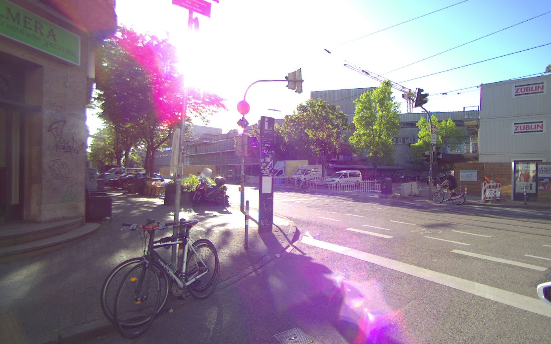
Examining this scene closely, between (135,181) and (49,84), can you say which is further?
(135,181)

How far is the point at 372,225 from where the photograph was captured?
8.50 m

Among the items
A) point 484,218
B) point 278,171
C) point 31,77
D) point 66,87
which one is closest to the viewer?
point 31,77

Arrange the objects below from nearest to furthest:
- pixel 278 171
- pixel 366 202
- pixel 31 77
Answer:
pixel 31 77 → pixel 366 202 → pixel 278 171

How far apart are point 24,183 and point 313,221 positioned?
724 cm

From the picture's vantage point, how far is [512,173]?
17.8m

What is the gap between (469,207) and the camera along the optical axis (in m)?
13.2

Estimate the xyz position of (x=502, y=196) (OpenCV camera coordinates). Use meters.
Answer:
(15.23, 1.43, 19.16)

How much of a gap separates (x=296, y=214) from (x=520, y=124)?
2199 centimetres

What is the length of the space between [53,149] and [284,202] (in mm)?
10448

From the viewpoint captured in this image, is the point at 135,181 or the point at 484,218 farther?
the point at 135,181

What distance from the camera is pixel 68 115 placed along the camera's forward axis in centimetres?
597

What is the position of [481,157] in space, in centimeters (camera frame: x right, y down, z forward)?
(1686, -130, 2341)

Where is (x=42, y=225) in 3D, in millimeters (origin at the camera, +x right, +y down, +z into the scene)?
(-4480, 943, 5392)

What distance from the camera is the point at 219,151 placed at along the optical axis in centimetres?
6450

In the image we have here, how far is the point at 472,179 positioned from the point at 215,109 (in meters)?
21.0

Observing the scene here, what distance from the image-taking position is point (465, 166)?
910 inches

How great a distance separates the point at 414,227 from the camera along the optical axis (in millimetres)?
8148

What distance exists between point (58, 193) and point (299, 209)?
8437mm

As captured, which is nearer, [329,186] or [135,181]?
[135,181]

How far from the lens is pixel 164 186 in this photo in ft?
39.2

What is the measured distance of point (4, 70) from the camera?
205 inches

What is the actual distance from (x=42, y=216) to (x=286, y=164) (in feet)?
121
